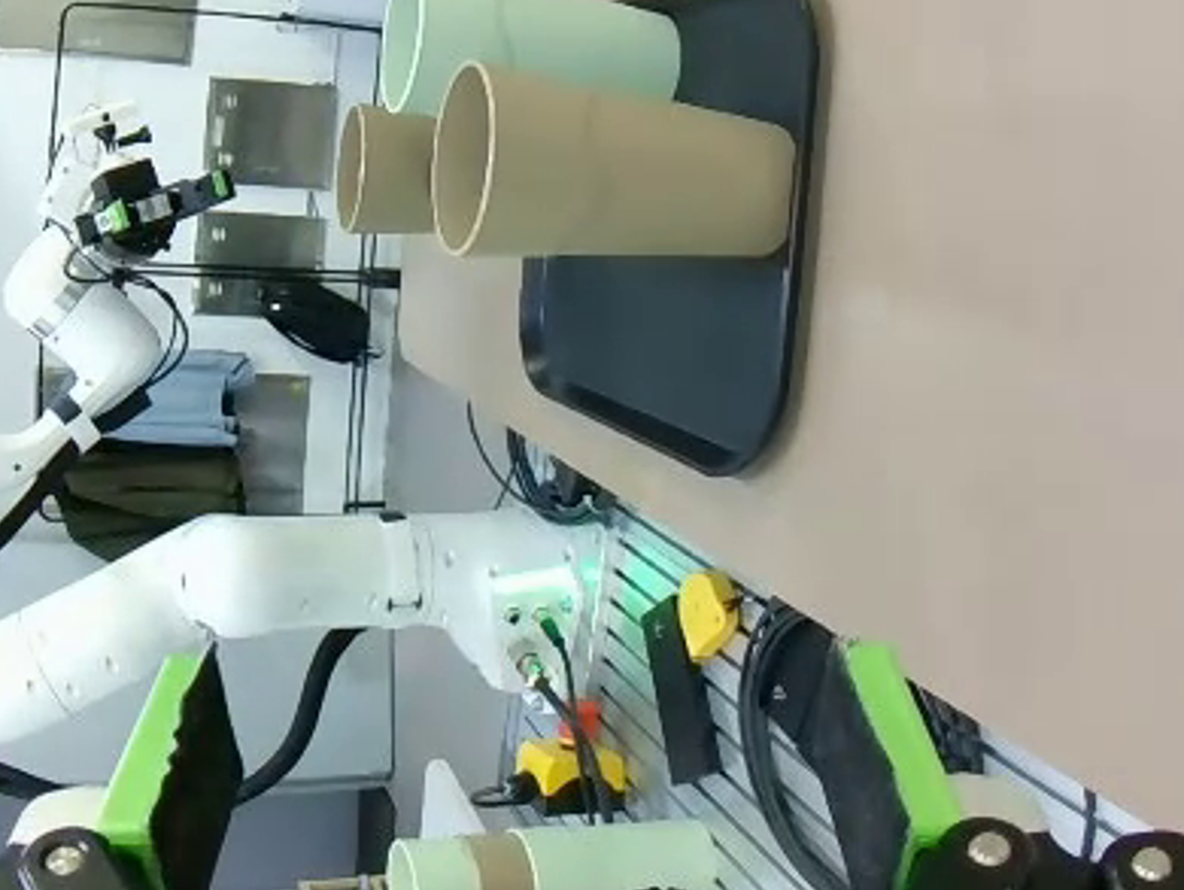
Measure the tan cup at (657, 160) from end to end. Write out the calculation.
Actual size ≈ 16.7 cm
Edge pixels: (435, 159), (793, 162)
Size in the image = √((793 - 435)² + (162 - 159)²) = 358 px
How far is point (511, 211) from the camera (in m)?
0.443
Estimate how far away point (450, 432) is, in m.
3.584
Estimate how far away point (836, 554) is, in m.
0.467
